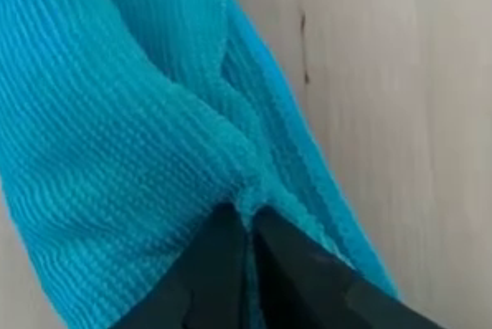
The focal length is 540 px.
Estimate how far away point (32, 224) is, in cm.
10.5
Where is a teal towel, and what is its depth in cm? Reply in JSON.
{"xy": [146, 126], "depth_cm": 10.0}
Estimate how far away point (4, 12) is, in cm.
11.1
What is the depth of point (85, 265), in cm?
10.1
